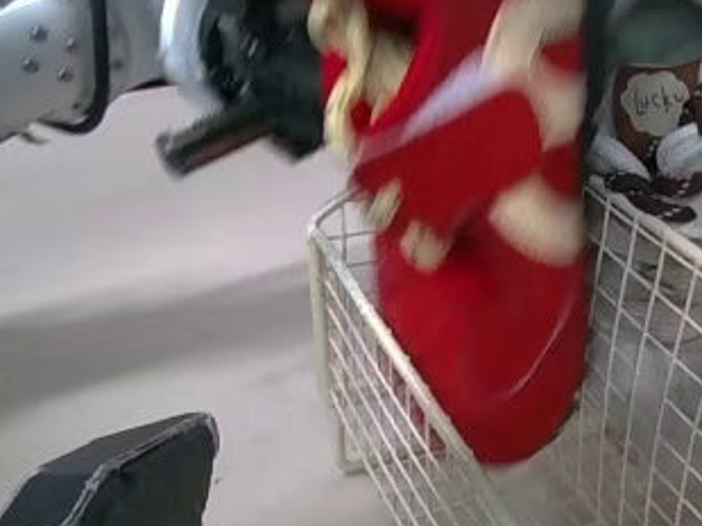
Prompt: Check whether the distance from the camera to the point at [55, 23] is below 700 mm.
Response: Yes

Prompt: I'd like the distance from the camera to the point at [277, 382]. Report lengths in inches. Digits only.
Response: 15.0

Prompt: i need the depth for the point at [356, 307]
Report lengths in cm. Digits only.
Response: 25.2

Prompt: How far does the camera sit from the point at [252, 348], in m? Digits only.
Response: 0.405

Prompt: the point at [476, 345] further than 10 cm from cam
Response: Yes

